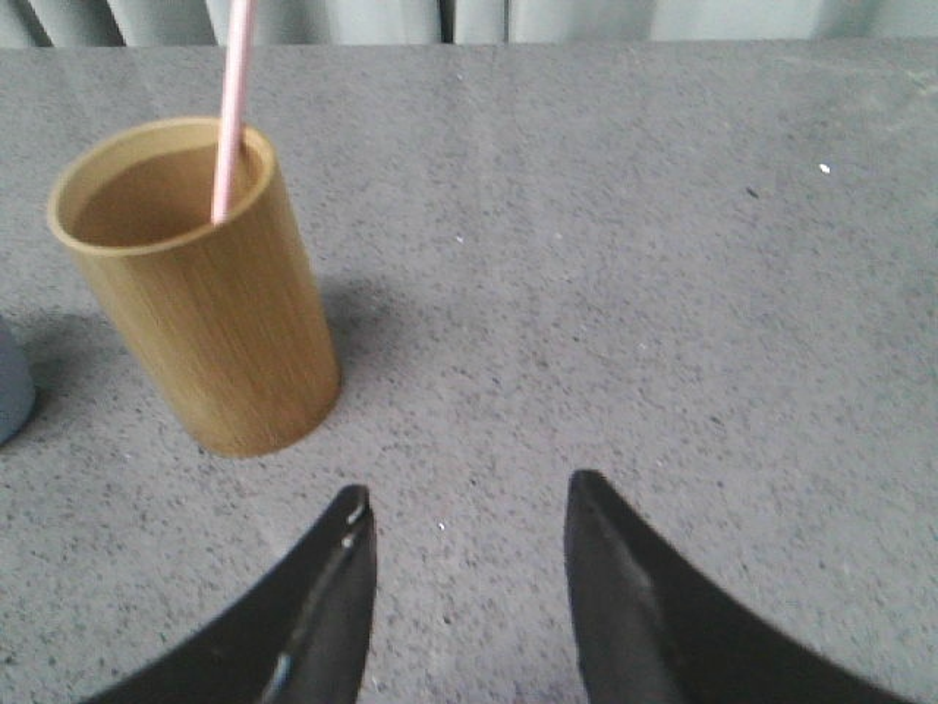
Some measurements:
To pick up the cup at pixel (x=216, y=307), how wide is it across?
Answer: about 3.0 in
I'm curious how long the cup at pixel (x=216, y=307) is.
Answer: about 5.8 in
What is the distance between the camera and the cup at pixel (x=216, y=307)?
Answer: about 10.3 in
